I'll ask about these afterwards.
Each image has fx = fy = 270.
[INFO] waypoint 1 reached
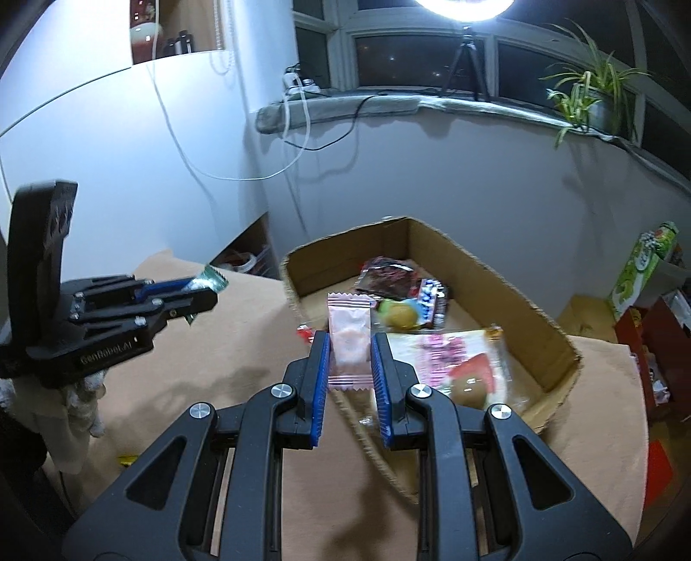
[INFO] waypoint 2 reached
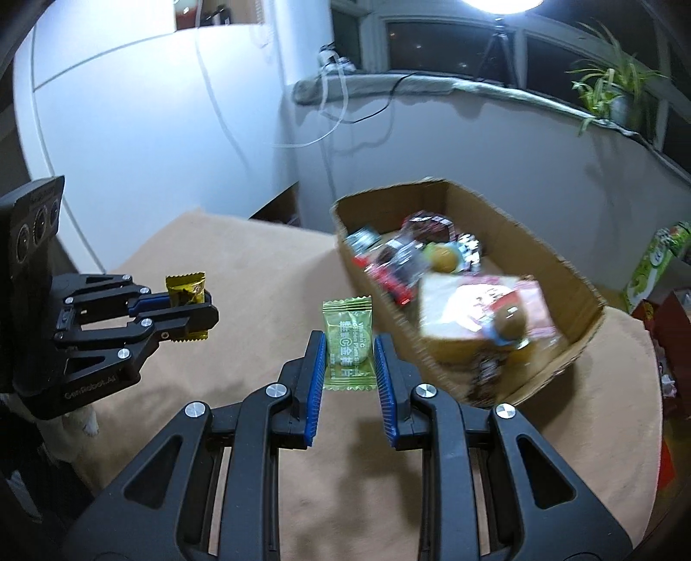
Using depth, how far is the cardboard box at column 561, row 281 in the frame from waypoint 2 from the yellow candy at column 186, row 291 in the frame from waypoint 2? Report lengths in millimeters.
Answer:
308
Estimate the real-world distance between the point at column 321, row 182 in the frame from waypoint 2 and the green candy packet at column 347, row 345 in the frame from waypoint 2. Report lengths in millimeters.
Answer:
736
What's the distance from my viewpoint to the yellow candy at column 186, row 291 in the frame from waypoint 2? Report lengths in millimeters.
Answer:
148
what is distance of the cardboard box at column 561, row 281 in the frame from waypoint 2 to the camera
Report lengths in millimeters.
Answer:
190
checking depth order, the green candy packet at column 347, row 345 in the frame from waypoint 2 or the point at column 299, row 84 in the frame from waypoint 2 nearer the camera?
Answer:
green candy packet at column 347, row 345 in the frame from waypoint 2
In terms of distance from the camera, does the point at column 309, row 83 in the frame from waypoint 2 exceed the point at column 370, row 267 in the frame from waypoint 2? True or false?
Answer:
true
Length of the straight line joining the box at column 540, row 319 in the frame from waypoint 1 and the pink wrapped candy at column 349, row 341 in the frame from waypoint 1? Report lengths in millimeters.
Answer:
172
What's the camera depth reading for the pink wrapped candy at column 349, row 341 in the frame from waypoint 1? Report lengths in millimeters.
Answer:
120
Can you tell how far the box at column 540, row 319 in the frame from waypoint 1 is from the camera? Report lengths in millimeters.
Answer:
179
